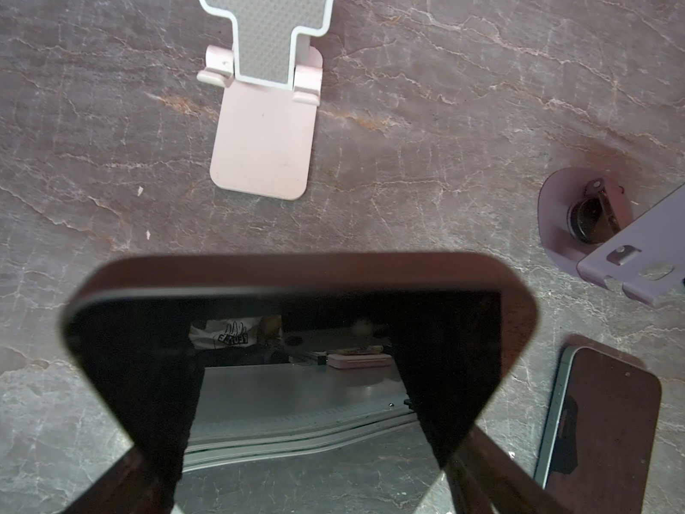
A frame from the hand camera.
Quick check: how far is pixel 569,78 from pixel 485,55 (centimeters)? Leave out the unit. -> 7.5
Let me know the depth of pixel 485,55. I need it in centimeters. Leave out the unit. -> 25.0
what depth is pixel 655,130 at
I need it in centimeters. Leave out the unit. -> 27.3
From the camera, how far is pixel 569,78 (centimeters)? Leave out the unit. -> 26.3
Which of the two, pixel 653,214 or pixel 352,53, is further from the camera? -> pixel 352,53
